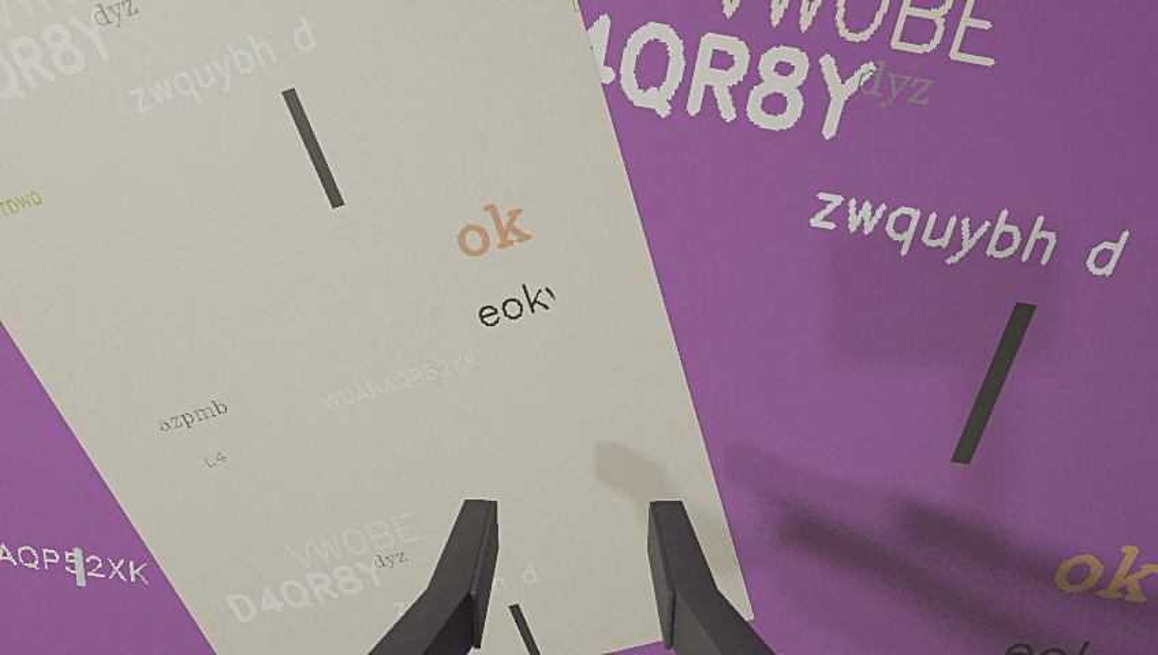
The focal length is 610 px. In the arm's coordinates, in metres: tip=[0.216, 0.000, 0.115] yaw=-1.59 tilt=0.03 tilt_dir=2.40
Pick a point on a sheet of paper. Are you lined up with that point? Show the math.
Sheet of paper: pixel (350, 310)
Where the gripper would land: (577, 405)
Offset right in the picture ≈ -0.075 m
Offset up in the picture ≈ 0.033 m
Picture right, in the arm's axes = (cos(yaw), sin(yaw)) = (cos(-1.59), sin(-1.59)) = (-0.019, -1.000)
Picture up, in the arm's axes = (-sin(yaw), cos(yaw)) = (1.000, -0.019)
Move = offset right × picture right + offset up × picture up = -0.075 × (-0.019, -1.000) + 0.033 × (1.000, -0.019) = (0.034, 0.074) m
Goal = tip + move = (0.216, 0.000) + (0.034, 0.074) = (0.250, 0.074) m
Length of the move = √(0.034² + 0.074²) = 0.081 m
Lined up (within 0.02 m)? 0.081 ≥ 0.02, so no
